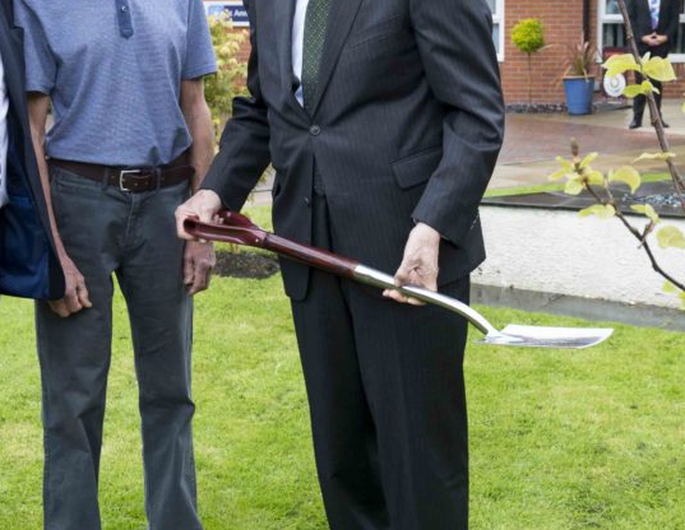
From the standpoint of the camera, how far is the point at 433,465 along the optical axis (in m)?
2.89

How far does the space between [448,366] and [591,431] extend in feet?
5.86

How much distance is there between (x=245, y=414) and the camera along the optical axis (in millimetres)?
4856

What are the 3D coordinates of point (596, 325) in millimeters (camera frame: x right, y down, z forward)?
(1332, 317, 5959)

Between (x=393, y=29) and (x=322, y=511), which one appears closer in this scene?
(x=393, y=29)

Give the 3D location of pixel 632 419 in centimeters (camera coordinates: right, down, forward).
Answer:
(116, 62, 457)

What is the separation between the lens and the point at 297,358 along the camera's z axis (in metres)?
5.64

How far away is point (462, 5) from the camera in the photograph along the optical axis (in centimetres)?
267

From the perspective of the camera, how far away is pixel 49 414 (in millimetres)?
3273

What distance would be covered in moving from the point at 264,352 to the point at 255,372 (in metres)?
0.33

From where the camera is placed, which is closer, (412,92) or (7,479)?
(412,92)

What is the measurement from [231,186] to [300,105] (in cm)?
36

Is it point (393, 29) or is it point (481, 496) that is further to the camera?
point (481, 496)

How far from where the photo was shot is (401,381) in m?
2.85

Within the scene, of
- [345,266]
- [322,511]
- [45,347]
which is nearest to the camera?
[345,266]

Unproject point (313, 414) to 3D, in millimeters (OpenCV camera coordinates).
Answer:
(-79, 407, 3113)

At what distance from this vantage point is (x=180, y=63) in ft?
10.7

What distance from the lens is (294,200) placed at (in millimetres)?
2915

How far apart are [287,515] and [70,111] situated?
1.58 m

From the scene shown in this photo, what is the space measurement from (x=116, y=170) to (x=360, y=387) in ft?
2.93

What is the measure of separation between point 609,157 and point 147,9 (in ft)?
29.2

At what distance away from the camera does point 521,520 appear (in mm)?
3733

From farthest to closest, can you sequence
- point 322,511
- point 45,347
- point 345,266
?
point 322,511, point 45,347, point 345,266
